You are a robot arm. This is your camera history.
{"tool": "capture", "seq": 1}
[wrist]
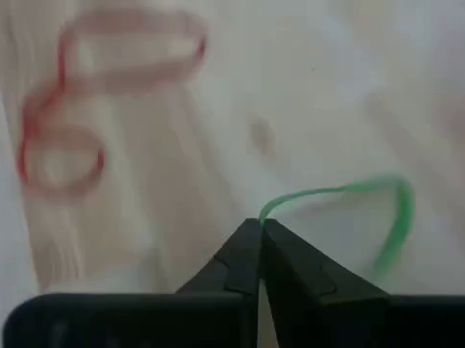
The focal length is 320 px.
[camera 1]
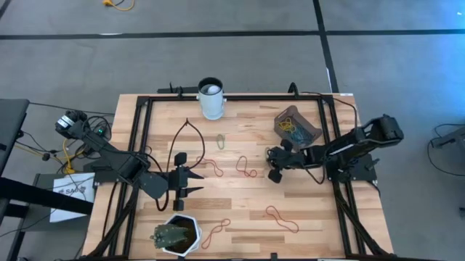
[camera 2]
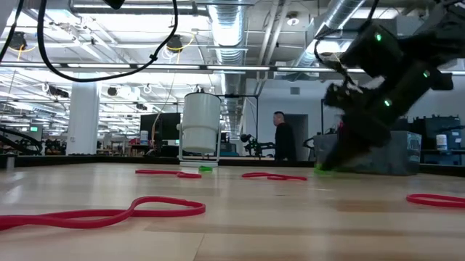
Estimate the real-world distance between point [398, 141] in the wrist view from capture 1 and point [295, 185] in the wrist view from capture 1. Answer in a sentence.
Measured in 3D, the distance from point [398, 141] in the wrist view from capture 1 to point [295, 185] in the wrist view from capture 1 is 0.051 m.
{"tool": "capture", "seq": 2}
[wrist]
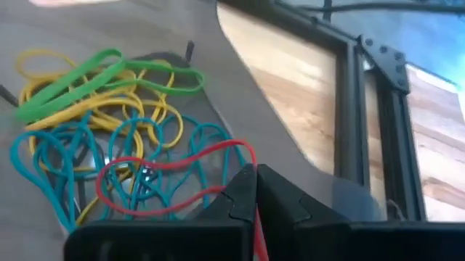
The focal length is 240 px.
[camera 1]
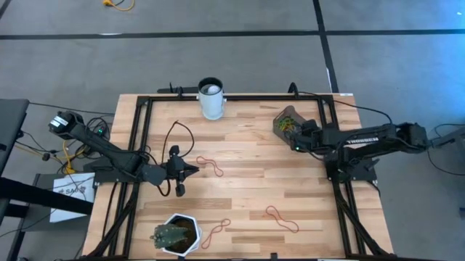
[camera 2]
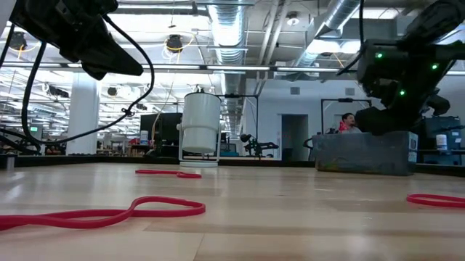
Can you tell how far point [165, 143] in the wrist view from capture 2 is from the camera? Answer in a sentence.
The z-distance from the camera to point [165, 143] in the wrist view from capture 2 is 0.172 m.
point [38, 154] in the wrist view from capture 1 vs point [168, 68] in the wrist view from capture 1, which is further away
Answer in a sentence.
Between point [168, 68] in the wrist view from capture 1 and point [38, 154] in the wrist view from capture 1, the one that lies farther from the camera is point [168, 68] in the wrist view from capture 1.
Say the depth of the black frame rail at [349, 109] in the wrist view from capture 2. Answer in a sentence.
In camera coordinates, the black frame rail at [349, 109] in the wrist view from capture 2 has a depth of 0.226 m.
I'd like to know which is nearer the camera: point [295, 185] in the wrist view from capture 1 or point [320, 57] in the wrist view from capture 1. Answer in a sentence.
Of point [295, 185] in the wrist view from capture 1 and point [320, 57] in the wrist view from capture 1, the shallower in depth is point [295, 185] in the wrist view from capture 1.
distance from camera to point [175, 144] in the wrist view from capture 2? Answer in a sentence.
The camera's distance to point [175, 144] in the wrist view from capture 2 comes out to 0.175 m.
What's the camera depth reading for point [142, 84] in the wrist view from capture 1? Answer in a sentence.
From where the picture was taken, point [142, 84] in the wrist view from capture 1 is about 0.147 m away.
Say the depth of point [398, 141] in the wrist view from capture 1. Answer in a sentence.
Point [398, 141] in the wrist view from capture 1 has a depth from the camera of 0.137 m.
